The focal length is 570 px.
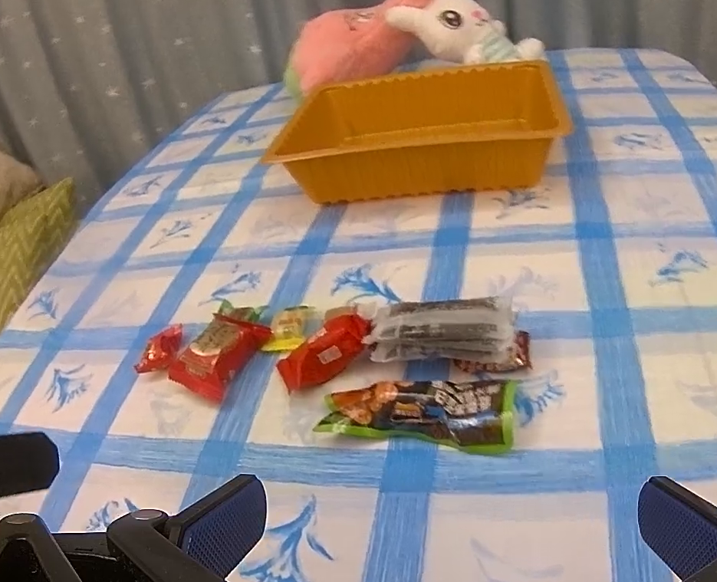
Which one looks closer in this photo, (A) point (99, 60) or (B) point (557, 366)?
(B) point (557, 366)

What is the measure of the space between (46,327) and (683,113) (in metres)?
0.715

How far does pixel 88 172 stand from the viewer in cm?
124.4

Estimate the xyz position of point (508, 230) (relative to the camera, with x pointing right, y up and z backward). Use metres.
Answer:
(0.118, 0.049, -0.445)

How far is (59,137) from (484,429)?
1265mm

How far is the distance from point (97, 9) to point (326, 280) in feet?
2.924

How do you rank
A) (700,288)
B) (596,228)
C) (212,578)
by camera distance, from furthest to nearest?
(596,228) → (700,288) → (212,578)

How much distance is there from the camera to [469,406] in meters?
0.293

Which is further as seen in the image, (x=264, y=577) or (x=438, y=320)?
(x=438, y=320)

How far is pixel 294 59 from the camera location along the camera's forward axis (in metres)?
0.730

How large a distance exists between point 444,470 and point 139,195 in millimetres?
559

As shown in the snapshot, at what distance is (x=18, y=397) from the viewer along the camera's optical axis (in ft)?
1.398

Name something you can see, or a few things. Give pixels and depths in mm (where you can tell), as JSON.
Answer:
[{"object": "green pouch", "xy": [425, 412], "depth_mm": 295}, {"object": "clear pack", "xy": [442, 329]}, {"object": "tray", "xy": [430, 173], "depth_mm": 485}]

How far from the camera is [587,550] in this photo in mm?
226

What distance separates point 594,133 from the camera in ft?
1.812

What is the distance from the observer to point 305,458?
1.028ft

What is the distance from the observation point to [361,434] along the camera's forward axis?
30.7 centimetres

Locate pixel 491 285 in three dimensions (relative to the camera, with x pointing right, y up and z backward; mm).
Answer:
(93, 4, -395)
